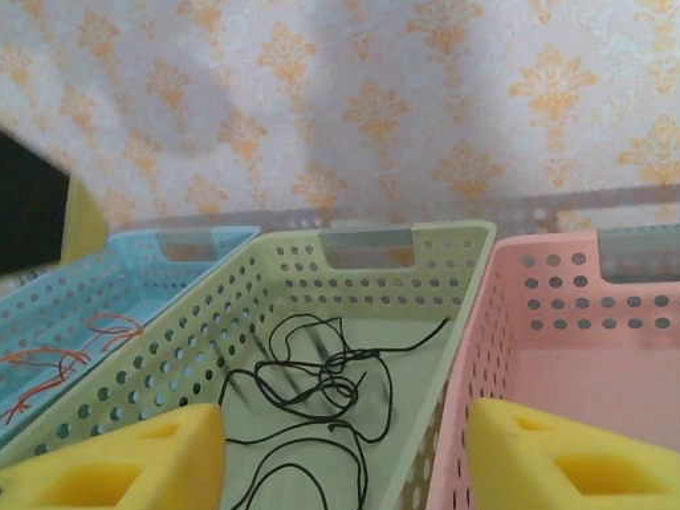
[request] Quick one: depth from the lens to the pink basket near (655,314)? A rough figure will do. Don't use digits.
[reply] Thirty-two centimetres
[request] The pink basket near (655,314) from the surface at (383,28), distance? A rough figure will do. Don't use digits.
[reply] Twenty-eight centimetres
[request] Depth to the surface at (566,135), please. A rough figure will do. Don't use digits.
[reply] Thirty-nine centimetres
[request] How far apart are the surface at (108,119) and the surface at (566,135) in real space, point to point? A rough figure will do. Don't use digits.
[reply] Forty-seven centimetres
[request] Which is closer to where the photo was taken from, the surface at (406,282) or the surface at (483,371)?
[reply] The surface at (483,371)
